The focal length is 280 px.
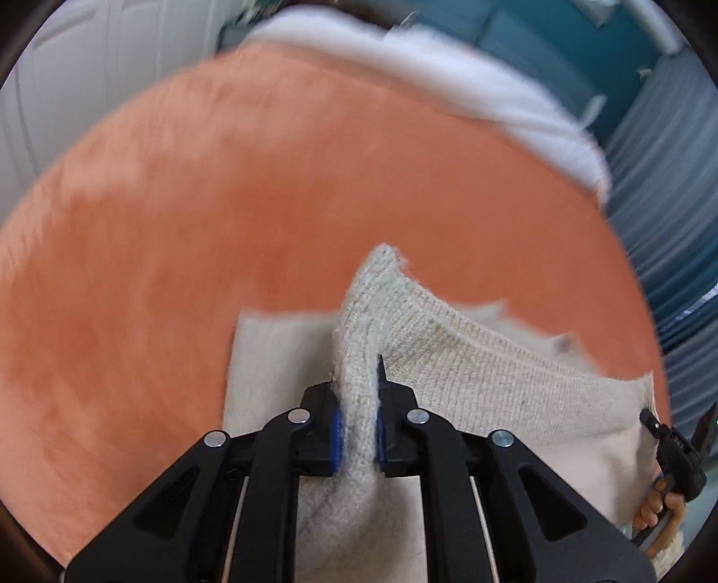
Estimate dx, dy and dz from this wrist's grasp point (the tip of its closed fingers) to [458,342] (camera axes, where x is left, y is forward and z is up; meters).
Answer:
(-0.061, 0.029, 0.004)

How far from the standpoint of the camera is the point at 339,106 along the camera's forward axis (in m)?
0.380

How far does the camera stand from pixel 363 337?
0.119 metres

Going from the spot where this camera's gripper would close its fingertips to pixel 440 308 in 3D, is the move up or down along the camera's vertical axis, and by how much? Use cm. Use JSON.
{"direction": "up", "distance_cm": 2.5}

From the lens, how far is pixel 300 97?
1.175ft

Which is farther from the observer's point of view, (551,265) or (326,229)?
(551,265)

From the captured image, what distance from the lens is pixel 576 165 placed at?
81.5 centimetres

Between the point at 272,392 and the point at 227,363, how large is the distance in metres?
0.036

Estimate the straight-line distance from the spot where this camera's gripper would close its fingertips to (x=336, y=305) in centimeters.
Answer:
7.8

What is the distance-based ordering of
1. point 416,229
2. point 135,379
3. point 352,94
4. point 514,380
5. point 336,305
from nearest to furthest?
point 135,379
point 514,380
point 336,305
point 416,229
point 352,94

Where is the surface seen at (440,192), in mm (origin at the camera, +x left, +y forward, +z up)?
(-108, 336, 132)

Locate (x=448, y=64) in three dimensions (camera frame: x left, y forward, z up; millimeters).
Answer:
(-257, 560, 658)

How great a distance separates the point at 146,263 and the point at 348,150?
10.31 inches

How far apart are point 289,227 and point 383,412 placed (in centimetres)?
18.1

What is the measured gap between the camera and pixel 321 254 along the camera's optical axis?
0.221 metres

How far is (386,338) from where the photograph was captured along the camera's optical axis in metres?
0.140

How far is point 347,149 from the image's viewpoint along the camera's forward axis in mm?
314

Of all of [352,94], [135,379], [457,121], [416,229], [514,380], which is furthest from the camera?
[457,121]

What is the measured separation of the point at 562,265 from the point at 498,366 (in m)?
0.364

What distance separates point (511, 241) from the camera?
0.345 metres

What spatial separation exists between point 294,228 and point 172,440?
18.5 cm

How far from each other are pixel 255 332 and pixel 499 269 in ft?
0.900

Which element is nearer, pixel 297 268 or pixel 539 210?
pixel 297 268

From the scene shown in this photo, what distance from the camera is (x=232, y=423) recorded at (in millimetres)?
132

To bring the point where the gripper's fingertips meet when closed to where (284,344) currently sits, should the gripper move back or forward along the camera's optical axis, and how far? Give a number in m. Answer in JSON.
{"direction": "forward", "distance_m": 0.034}

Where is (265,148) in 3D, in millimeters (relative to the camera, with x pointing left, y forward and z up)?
(105, 265, 161)
